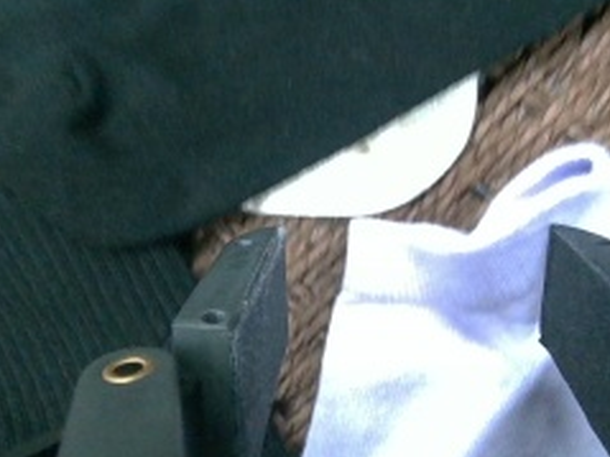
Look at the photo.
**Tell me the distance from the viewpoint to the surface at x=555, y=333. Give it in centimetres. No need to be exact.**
9 cm

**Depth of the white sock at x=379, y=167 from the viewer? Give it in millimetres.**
125 mm

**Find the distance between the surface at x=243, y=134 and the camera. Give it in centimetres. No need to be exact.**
12 cm

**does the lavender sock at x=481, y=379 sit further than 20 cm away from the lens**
Nope

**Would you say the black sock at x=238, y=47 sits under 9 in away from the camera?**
Yep

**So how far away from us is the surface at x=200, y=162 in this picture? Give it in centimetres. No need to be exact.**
12 cm

